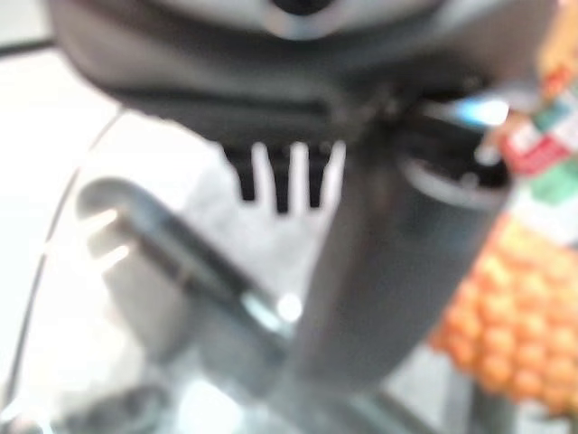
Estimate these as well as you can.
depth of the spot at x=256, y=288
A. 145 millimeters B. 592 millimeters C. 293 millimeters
A

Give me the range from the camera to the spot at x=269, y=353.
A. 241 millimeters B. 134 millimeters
B

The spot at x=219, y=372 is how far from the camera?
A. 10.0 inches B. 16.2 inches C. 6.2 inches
C

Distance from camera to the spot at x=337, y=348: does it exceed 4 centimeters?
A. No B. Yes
B

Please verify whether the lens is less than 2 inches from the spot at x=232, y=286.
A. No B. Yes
A

